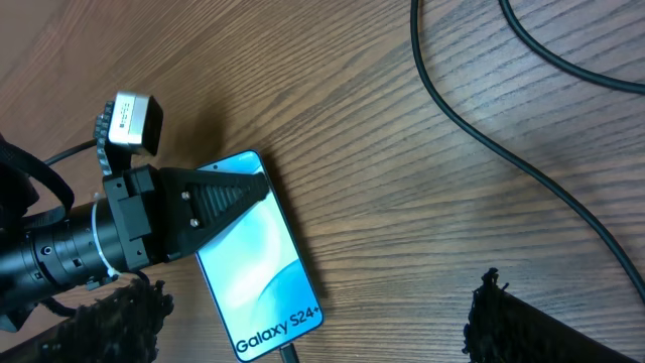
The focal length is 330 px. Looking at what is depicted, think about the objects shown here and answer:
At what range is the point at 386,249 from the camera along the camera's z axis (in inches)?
10.04

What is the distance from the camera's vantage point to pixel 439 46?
0.717 ft

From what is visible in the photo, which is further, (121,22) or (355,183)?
(121,22)

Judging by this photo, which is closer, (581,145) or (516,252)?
(581,145)

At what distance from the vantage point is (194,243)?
0.770 feet

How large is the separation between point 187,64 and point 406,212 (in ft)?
0.870

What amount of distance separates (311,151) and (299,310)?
0.425 ft

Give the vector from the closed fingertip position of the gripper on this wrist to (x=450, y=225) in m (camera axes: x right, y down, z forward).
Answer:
(0.092, -0.003, 0.134)

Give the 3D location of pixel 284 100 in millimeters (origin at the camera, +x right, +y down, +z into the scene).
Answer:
(-30, -69, 284)

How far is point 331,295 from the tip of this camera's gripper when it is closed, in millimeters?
203

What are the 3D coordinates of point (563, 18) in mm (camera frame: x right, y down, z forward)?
(139, -92, 185)

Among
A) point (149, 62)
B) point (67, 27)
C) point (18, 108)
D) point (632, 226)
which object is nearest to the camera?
point (632, 226)

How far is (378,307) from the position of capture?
26.5cm

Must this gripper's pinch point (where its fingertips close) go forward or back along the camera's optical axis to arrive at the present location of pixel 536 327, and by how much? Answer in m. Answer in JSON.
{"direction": "back", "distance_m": 0.026}

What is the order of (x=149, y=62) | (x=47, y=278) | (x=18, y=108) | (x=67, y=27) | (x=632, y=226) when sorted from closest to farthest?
(x=632, y=226)
(x=47, y=278)
(x=149, y=62)
(x=67, y=27)
(x=18, y=108)

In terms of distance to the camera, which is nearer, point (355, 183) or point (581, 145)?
point (581, 145)

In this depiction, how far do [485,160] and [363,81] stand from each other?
0.340 ft

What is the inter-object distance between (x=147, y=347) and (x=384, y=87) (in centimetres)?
21.3

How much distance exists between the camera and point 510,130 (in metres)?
0.204

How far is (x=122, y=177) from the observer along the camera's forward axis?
209mm

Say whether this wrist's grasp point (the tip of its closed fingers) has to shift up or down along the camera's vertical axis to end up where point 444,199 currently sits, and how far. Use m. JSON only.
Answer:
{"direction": "up", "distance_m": 0.021}

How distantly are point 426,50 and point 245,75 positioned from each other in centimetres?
16.3

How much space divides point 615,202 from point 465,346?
0.439ft

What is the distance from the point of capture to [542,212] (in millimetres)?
201

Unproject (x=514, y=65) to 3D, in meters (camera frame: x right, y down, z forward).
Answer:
(0.120, -0.070, 0.199)

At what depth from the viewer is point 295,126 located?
0.282 m

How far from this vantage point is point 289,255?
0.878 feet
